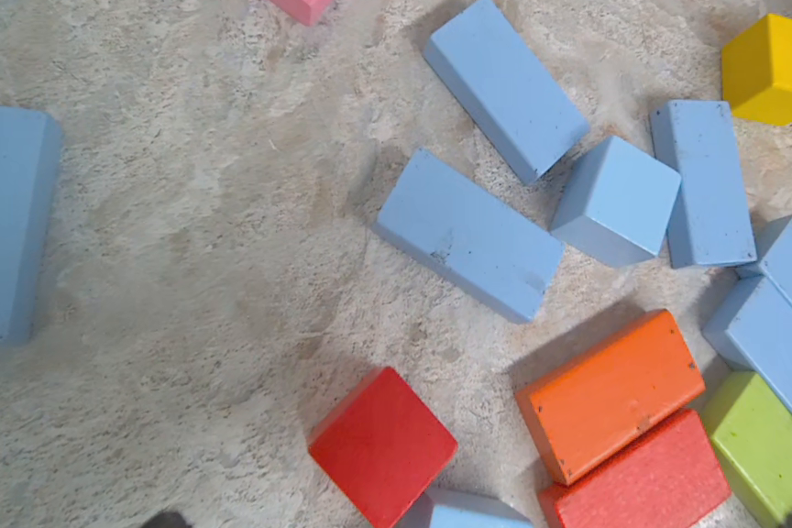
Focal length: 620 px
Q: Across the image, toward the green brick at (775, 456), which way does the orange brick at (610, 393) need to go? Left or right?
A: right
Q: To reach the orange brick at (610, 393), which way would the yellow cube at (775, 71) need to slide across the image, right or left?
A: left
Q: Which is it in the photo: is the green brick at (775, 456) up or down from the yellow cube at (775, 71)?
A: down
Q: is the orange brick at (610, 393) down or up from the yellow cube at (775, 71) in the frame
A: down
